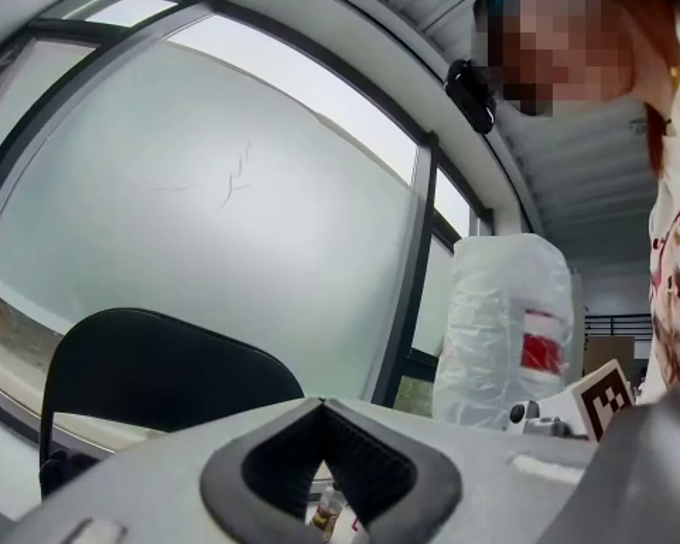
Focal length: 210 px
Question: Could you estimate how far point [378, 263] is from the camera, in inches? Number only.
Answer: 38.0

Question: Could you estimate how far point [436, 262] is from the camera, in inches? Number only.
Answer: 49.5

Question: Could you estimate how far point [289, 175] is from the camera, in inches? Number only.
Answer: 30.8

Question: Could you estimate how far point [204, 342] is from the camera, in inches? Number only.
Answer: 10.8

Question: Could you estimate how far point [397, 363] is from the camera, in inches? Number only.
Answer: 33.1

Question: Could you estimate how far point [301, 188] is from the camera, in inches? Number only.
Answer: 31.6

